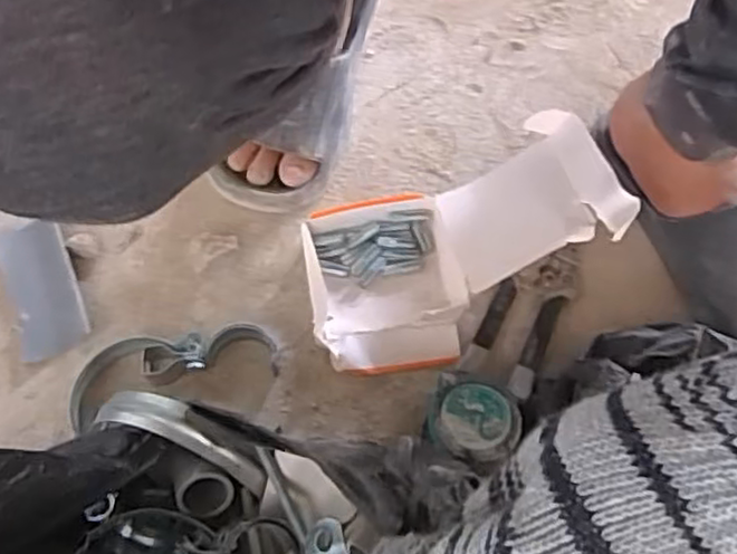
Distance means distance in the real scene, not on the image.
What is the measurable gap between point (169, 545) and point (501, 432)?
229 millimetres

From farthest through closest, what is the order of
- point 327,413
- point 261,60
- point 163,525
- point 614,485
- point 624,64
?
point 624,64 > point 327,413 > point 163,525 > point 261,60 > point 614,485

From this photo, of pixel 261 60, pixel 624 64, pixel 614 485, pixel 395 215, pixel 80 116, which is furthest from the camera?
pixel 624 64

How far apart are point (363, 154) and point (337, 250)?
10.8 cm

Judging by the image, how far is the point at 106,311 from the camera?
0.615 m

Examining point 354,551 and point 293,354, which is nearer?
point 354,551

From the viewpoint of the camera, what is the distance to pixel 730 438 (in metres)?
0.168

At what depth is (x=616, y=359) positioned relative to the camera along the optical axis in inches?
20.37

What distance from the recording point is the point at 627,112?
0.609 meters

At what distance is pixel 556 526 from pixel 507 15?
677 mm

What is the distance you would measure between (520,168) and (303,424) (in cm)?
25.9

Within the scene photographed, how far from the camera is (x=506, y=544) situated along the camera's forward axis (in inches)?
6.96

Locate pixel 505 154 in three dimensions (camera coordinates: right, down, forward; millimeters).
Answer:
(121, -108, 673)

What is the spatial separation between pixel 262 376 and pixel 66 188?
34.7 centimetres

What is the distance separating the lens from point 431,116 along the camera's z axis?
2.287ft

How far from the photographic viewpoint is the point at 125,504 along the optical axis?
491mm

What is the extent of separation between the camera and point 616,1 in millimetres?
762

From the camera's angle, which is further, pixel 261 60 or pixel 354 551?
pixel 354 551

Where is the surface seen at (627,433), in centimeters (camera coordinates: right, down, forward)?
(6.1, 3.7, 18.0)

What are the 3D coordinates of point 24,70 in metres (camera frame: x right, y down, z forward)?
(-0.095, -0.057, 0.211)

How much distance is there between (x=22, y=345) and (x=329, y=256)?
9.90 inches

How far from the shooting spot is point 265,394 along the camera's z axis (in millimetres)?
573

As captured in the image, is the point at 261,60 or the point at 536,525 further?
the point at 261,60
